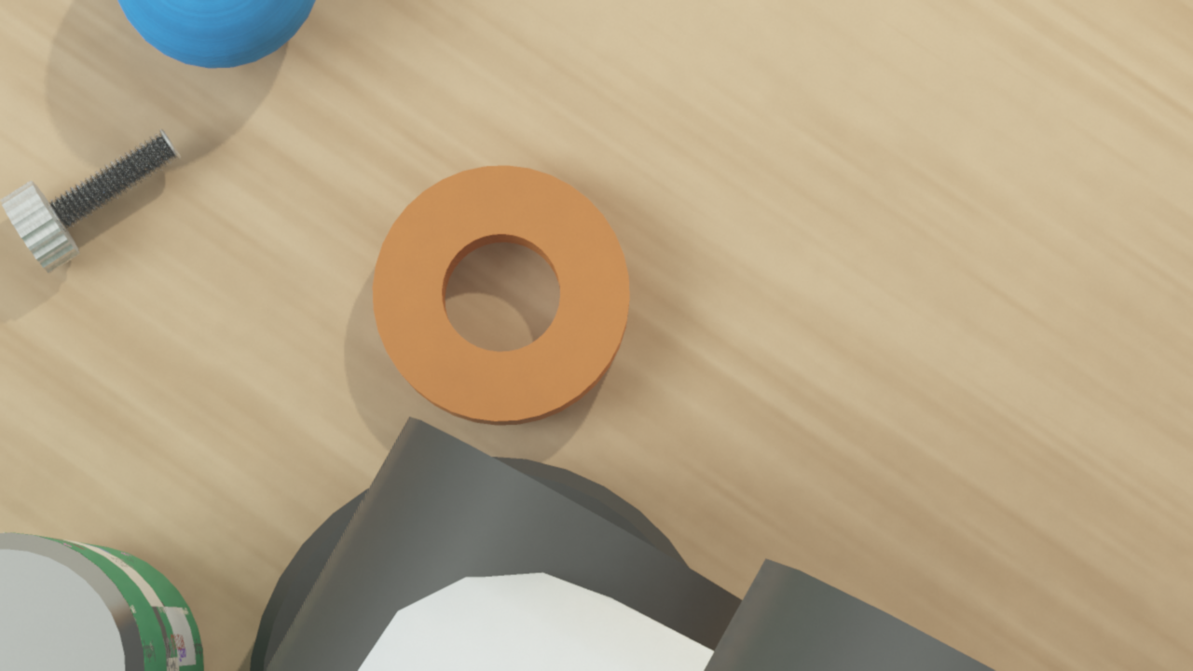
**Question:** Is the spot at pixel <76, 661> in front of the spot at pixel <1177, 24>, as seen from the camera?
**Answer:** Yes

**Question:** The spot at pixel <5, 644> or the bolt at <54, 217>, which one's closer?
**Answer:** The spot at pixel <5, 644>

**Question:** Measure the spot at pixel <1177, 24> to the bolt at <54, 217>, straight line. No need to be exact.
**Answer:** Roughly 31cm

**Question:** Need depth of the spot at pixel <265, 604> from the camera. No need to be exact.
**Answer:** Roughly 87cm

